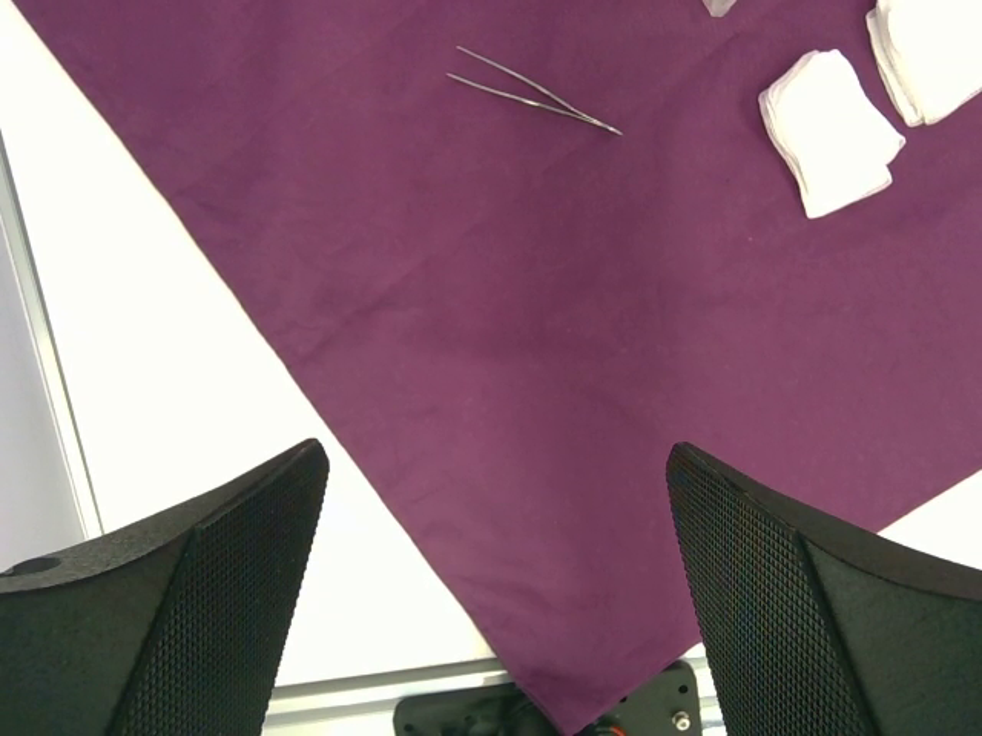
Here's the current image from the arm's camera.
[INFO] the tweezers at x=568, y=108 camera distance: 0.334 m
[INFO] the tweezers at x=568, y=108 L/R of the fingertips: right
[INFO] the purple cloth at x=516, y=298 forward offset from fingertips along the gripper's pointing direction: 0.179 m
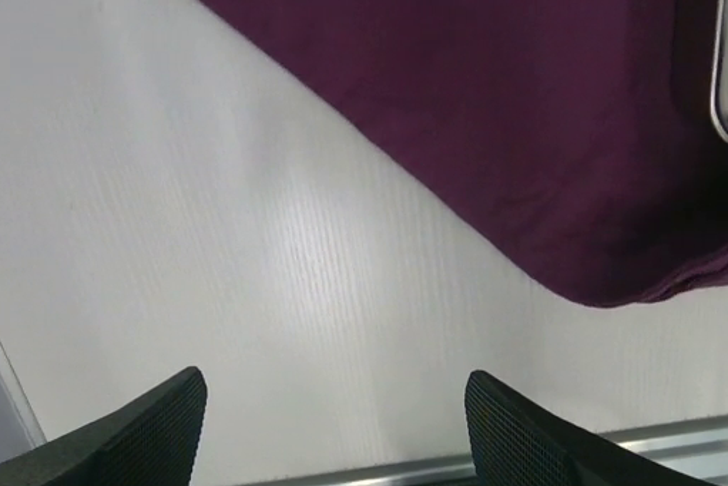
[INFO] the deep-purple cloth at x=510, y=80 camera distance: 0.269 m
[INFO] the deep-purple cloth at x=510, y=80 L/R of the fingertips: right
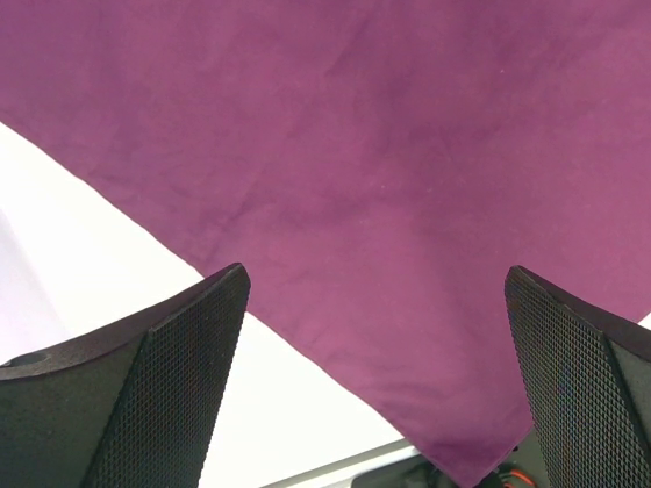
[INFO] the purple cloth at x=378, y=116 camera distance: 0.331 m
